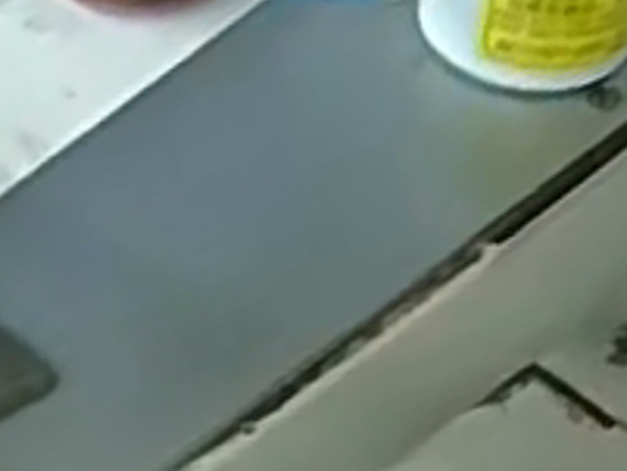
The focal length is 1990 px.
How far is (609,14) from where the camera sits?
0.978ft

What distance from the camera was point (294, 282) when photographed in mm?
281

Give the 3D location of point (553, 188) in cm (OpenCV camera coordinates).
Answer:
(3.6, -0.7, 29.8)

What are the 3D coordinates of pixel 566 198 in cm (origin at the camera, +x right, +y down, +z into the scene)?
(3.8, -0.6, 29.9)

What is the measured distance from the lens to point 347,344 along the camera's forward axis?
279mm

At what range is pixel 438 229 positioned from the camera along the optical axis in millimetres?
291

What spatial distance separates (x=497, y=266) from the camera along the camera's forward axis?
11.51 inches

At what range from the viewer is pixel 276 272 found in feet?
0.93

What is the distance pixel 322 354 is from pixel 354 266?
15mm

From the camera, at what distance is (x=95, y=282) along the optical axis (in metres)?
0.28

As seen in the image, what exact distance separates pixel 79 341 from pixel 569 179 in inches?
3.12

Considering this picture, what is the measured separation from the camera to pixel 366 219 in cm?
29.1

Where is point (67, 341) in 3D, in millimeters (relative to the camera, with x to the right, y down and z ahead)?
(-33, 14, 269)

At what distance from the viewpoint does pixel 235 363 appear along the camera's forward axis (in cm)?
27.1
